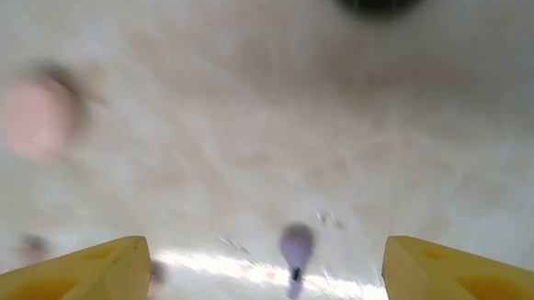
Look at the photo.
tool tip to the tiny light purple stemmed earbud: 9.7 cm
